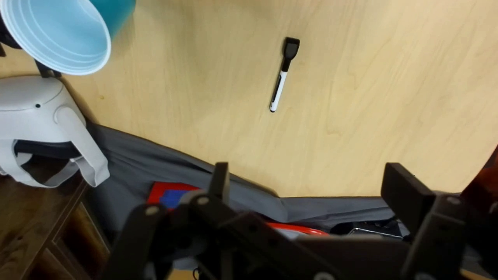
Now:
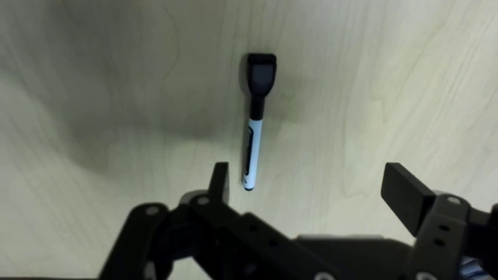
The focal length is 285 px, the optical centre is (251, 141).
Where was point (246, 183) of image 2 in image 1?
[271, 107]
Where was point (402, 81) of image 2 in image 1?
[366, 67]
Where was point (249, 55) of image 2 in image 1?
[287, 38]
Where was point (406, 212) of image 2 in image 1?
on the gripper
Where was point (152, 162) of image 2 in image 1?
[226, 84]
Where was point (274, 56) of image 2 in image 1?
[299, 40]
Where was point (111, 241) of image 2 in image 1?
[191, 126]
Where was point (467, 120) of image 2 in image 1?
[405, 99]
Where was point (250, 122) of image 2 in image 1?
[281, 72]
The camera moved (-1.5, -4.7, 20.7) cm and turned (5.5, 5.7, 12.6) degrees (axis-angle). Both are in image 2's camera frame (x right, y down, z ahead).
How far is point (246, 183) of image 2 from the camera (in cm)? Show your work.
Same point in image 1: (271, 107)
Lens distortion: small
With the camera's turn undone = (271, 107) rotated by (-5.5, -5.7, -12.6) degrees = (238, 134)
Parallax in y = 134 − 183 = -49 px
Pixels from centre = 134 − 141 = -7 px
Depth = (focal length × move down − pixels from centre × move ahead) / parallax = (285 × (-4.7) − (-7) × 20.7) / (-49) = (-1339.5 − (-144.9)) / (-49) = -1194.6 / (-49) = 24.4 cm
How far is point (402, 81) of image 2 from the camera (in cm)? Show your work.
Same point in image 1: (366, 67)
Lens distortion: small
With the camera's turn undone = (366, 67) rotated by (-5.5, -5.7, -12.6) degrees = (317, 78)
Parallax in x = 317 − 402 = -85 px
Pixels from centre = 317 − 251 = 66 px
Depth = (focal length × move right − pixels from centre × move ahead) / parallax = (285 × (-1.5) − 66 × 20.7) / (-85) = (-427.5 − 1366.2) / (-85) = -1793.7 / (-85) = 21.1 cm
